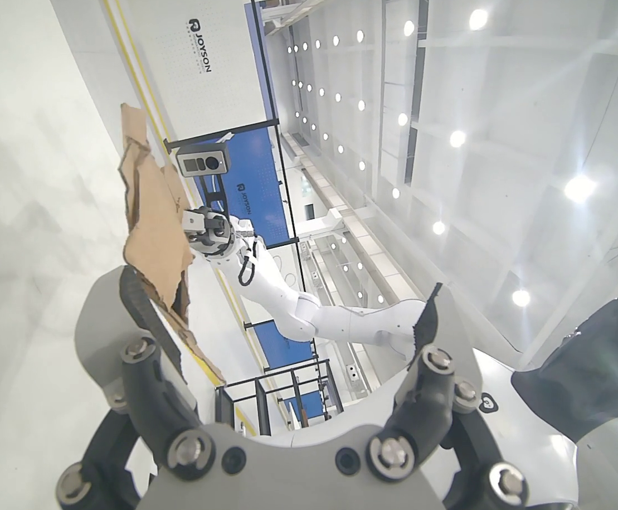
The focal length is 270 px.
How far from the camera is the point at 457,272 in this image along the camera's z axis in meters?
5.01

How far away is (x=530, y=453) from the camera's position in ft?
1.11

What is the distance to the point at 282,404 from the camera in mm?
3615

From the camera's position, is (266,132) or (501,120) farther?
(501,120)

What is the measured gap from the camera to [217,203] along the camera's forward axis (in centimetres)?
44.3

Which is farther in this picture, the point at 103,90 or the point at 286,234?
the point at 286,234

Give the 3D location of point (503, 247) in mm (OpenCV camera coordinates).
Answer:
(2961, -112, 4121)

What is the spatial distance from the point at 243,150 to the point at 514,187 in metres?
3.67

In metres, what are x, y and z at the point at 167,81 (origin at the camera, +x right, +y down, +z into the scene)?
(-1.325, -1.631, 2.457)

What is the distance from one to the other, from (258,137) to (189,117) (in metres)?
0.71

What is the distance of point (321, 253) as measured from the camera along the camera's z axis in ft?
23.83

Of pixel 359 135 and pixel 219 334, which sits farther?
pixel 359 135

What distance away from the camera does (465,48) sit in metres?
3.84

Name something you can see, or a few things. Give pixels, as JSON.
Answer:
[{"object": "carton", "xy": [155, 225]}]

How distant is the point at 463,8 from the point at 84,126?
5.14 metres

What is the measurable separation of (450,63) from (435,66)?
0.29 metres

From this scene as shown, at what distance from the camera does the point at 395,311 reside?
24.87 inches

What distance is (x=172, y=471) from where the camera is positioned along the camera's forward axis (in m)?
0.05
